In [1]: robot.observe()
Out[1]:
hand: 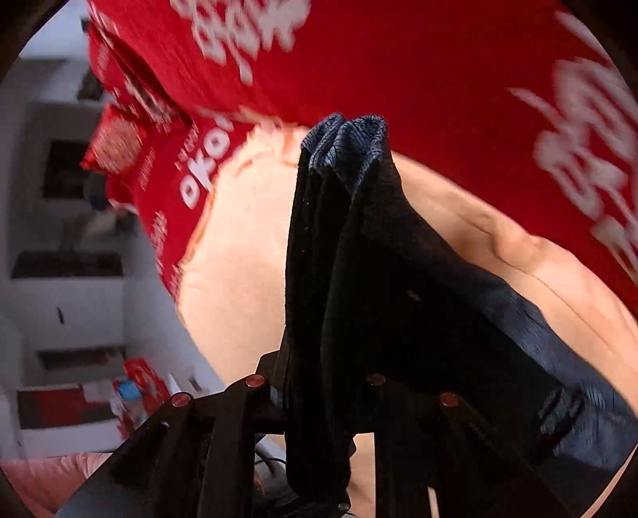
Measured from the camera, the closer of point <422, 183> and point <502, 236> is point <502, 236>.
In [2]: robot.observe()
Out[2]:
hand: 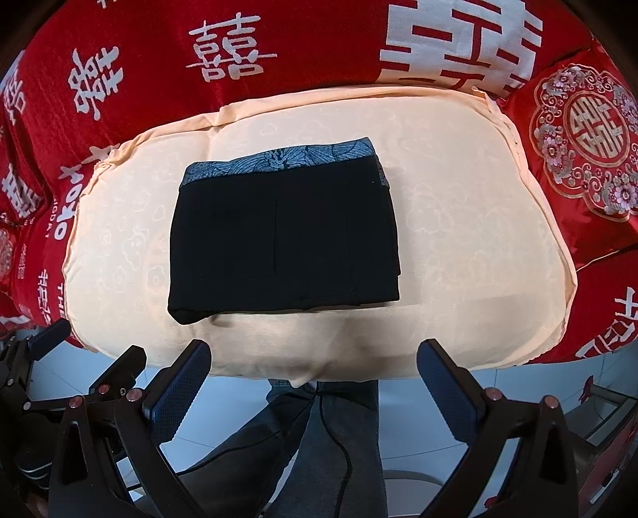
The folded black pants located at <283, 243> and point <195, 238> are 4.6 inches apart.
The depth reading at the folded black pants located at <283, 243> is 10.3 inches.
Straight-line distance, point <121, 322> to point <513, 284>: 27.9 inches.
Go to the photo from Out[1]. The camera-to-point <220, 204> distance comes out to 16.7 inches.
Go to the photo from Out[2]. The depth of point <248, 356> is 14.0 inches.
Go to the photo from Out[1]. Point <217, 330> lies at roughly 16.5 inches from the camera.
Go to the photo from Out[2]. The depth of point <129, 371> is 4.4 inches.
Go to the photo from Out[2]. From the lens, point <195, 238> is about 11.0 inches away.
